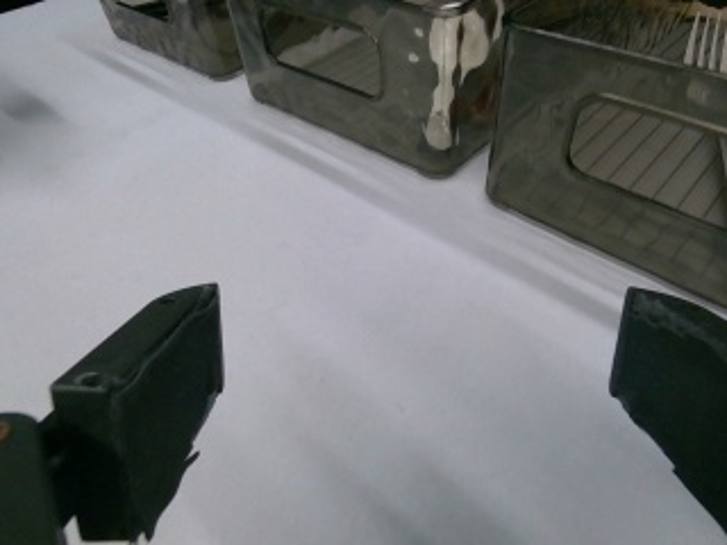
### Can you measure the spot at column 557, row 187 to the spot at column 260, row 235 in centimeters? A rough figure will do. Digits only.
13

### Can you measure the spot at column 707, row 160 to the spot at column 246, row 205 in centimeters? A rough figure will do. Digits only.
21

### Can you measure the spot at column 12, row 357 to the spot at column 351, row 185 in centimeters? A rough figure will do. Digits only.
16

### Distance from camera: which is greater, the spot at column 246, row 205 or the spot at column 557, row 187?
spot at column 246, row 205

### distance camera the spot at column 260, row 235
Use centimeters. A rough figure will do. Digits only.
22

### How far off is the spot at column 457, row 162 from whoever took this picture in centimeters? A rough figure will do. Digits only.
23

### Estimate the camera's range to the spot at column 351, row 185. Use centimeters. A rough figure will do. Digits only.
24

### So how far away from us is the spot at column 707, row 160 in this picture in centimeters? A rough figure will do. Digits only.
22

